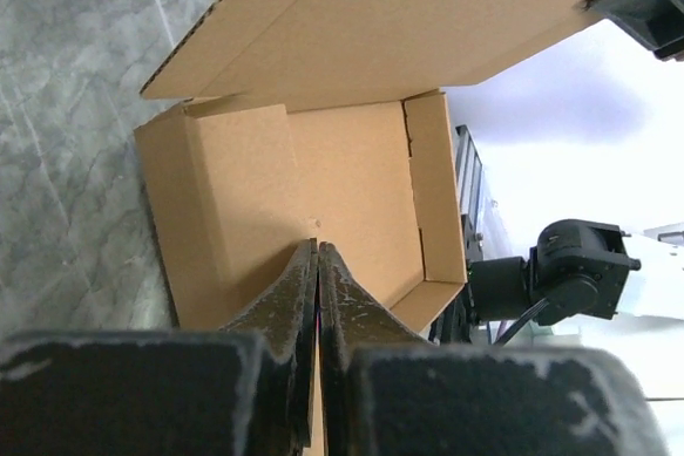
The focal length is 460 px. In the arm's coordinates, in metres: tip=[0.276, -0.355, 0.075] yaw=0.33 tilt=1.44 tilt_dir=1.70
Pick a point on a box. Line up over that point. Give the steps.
Box: pixel (302, 136)
Going straight down, the gripper lands at: (184, 280)
Offset right in the image ~ 0.023 m
Offset up in the image ~ 0.066 m
Image right, in the arm's axes = (cos(yaw), sin(yaw)) = (cos(0.33), sin(0.33)) = (0.946, 0.324)
Image up, in the arm's axes = (-sin(yaw), cos(yaw)) = (-0.324, 0.946)
Move = offset right * image right + offset up * image up = 0.023 * (0.946, 0.324) + 0.066 * (-0.324, 0.946) = (0.000, 0.070) m
Target = tip + move = (0.276, -0.355) + (0.000, 0.070) = (0.276, -0.285) m
Length of the move = sqrt(0.000**2 + 0.070**2) = 0.070 m
Lined up already (within 0.02 m)? 0.070 >= 0.02, so no
